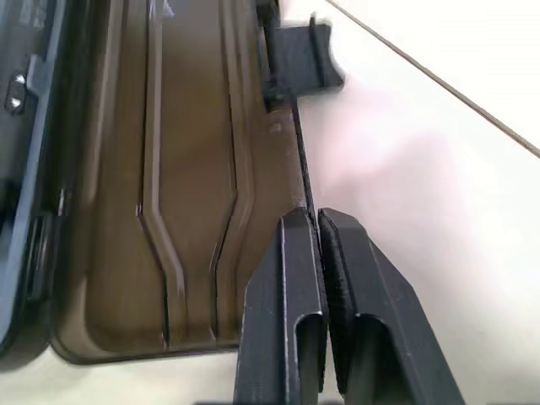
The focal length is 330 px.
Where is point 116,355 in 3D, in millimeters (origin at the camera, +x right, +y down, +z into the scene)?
(-40, 41, 88)

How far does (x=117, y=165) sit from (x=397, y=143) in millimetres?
98

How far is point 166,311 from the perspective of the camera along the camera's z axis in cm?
9.2

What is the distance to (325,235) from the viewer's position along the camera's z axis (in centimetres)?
7.8

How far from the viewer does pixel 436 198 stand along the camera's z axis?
0.358 ft

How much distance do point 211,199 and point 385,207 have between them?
57mm

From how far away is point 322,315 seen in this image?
61 mm

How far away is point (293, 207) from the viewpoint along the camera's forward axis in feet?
0.337

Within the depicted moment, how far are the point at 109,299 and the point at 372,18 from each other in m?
0.148

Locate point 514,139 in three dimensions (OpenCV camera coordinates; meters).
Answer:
(0.086, -0.022, 0.115)

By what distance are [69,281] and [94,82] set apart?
0.075m

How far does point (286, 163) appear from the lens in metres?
0.107

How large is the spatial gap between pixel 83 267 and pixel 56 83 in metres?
0.069

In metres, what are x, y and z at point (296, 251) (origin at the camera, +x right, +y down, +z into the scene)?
(0.007, 0.011, 0.072)

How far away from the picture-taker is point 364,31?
0.141m

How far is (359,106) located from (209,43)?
0.210 feet

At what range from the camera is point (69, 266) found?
0.319 ft

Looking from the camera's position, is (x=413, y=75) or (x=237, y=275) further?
(x=413, y=75)

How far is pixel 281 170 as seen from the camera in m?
0.107
